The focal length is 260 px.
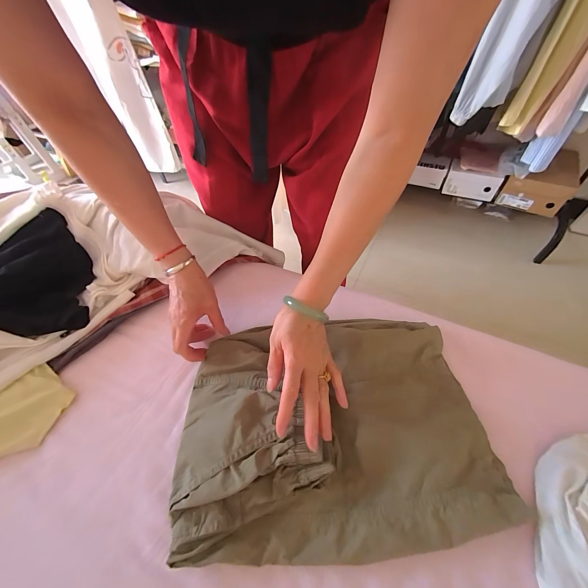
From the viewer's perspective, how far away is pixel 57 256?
0.446 metres

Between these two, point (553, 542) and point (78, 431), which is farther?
point (78, 431)

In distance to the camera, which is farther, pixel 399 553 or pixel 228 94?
pixel 228 94

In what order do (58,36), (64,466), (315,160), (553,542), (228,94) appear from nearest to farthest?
1. (58,36)
2. (553,542)
3. (64,466)
4. (228,94)
5. (315,160)

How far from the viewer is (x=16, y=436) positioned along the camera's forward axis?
14.03 inches

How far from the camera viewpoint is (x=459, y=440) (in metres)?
0.309

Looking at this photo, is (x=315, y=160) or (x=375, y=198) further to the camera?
(x=315, y=160)

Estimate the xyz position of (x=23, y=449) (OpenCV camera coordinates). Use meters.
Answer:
(-0.358, 0.206, 0.348)

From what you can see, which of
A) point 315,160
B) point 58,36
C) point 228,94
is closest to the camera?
point 58,36

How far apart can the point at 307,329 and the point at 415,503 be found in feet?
0.720

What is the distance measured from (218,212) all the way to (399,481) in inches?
21.06

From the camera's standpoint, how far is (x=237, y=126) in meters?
0.439

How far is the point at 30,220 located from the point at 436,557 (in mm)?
741

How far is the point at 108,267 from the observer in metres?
0.476

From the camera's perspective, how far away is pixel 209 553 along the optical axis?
272mm

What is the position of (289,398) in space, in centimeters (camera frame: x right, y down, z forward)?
(-0.6, 11.9, 30.1)

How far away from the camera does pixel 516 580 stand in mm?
258

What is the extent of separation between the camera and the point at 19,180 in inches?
69.72

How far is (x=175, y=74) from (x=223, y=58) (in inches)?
3.71

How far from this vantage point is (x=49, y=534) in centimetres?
29.5

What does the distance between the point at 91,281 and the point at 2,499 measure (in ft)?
1.051

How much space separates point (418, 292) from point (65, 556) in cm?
158.6

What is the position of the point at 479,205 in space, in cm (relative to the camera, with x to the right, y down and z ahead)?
(94.3, -44.7, 133.4)
